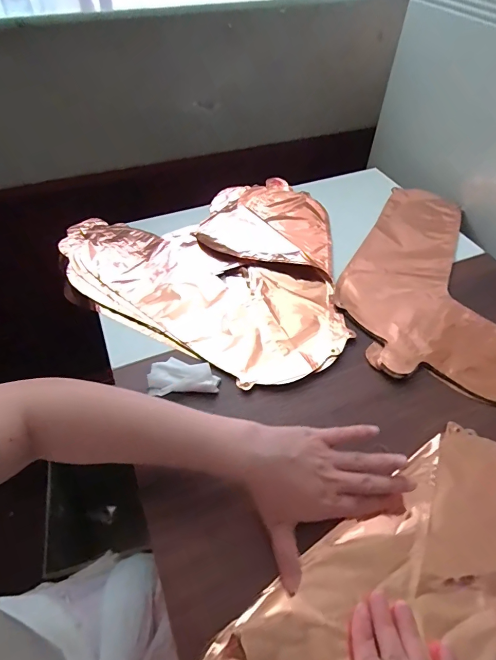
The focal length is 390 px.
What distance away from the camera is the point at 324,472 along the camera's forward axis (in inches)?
13.60

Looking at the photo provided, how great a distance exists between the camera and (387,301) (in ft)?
1.724

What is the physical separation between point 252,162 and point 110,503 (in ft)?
3.225

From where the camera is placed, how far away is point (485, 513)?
0.362 m

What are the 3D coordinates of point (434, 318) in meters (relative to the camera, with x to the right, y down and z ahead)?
(0.241, -0.016, 0.509)

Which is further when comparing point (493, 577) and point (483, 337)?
point (483, 337)

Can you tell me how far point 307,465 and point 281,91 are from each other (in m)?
0.944

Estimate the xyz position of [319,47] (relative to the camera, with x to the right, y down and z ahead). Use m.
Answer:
(0.166, -0.656, 0.873)

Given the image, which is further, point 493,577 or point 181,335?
point 181,335

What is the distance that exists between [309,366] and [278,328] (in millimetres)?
69

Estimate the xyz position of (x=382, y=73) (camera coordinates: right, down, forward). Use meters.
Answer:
(0.338, -0.652, 0.960)

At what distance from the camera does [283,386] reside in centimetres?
43.8

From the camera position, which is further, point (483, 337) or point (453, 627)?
point (483, 337)

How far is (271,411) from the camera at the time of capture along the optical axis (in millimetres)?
423

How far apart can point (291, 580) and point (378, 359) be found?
24.9 cm

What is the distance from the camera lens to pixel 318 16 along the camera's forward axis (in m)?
0.808

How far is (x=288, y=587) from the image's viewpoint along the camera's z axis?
12.68 inches

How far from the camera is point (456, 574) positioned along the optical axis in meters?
0.330

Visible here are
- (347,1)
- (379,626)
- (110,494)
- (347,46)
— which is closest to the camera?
(379,626)

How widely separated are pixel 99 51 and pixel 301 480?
70.5 centimetres

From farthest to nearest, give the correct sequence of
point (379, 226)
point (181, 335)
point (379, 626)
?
point (379, 226) → point (181, 335) → point (379, 626)

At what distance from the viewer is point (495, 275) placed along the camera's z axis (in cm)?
57.1

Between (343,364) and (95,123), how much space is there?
27.24 inches
